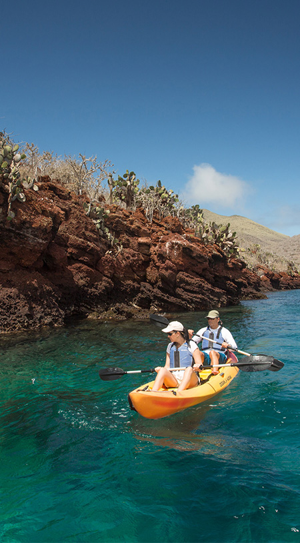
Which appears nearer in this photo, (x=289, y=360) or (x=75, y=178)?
(x=289, y=360)

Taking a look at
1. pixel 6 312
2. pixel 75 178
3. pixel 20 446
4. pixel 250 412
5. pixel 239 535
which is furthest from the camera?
pixel 75 178

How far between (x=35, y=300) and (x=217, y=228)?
14839 millimetres

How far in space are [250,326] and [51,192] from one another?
33.7 feet

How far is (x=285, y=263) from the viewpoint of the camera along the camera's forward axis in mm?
51188

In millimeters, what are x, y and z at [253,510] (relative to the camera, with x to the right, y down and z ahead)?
(1078, 2482, 3477)

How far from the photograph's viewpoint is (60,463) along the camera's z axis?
4.32 m

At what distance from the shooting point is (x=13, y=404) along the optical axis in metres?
6.11

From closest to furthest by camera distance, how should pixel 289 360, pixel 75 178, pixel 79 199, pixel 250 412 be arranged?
pixel 250 412 < pixel 289 360 < pixel 79 199 < pixel 75 178

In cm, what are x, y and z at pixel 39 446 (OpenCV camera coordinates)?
(-157, 247, 473)

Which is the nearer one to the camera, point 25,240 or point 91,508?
point 91,508

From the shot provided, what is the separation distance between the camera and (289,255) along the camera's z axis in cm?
6744

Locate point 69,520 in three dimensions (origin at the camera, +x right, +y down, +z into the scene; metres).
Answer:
(-0.81, 2.50, 3.36)

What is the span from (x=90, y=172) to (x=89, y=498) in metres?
14.4

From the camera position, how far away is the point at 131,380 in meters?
7.68

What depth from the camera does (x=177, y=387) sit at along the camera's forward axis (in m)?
6.00

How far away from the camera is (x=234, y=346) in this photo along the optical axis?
7652 millimetres

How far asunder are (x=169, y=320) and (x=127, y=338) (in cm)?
391

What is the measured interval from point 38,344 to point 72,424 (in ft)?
17.2

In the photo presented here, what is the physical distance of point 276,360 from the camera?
6.61 metres

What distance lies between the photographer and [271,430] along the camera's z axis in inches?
207

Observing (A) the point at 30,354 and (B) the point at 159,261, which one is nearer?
(A) the point at 30,354

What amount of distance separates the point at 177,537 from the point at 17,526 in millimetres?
1561
